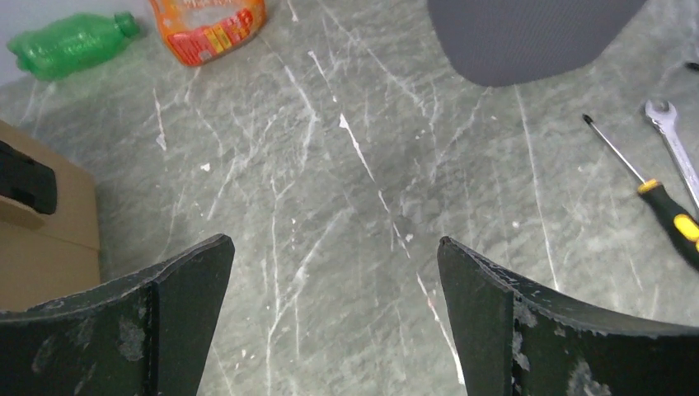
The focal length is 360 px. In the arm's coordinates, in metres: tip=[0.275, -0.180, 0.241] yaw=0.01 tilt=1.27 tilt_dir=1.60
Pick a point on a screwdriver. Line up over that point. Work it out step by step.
Screwdriver: at (676, 219)
Spot straight below the gripper: (357, 302)
Offset right in the image ≈ 0.307 m
Offset up in the image ≈ 0.075 m
Image right, in the arm's axes = (cos(yaw), sin(yaw)) = (cos(0.01), sin(0.01)) = (1.000, 0.010)
Image up, in the arm's axes = (-sin(yaw), cos(yaw)) = (-0.010, 1.000)
Move = offset right × image right + offset up × image up = 0.307 × (1.000, 0.010) + 0.075 × (-0.010, 1.000) = (0.306, 0.078) m
New position = tip + move = (0.275, -0.180) + (0.306, 0.078) = (0.581, -0.102) m
Distance to move = √(0.306² + 0.078²) = 0.316 m
Lined up already (within 0.02 m)? 0.316 ≥ 0.02, so no
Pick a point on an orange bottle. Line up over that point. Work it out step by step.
Orange bottle: at (204, 26)
Spot straight below the gripper: (357, 302)
Offset right in the image ≈ -0.195 m
Offset up in the image ≈ 0.333 m
Image right, in the arm's axes = (cos(yaw), sin(yaw)) = (cos(0.01), sin(0.01)) = (1.000, 0.010)
Image up, in the arm's axes = (-sin(yaw), cos(yaw)) = (-0.010, 1.000)
Move = offset right × image right + offset up × image up = -0.195 × (1.000, 0.010) + 0.333 × (-0.010, 1.000) = (-0.198, 0.331) m
New position = tip + move = (0.275, -0.180) + (-0.198, 0.331) = (0.077, 0.151) m
Distance to move = √((-0.198)² + 0.331²) = 0.386 m
Lined up already (within 0.02 m)? 0.386 ≥ 0.02, so no
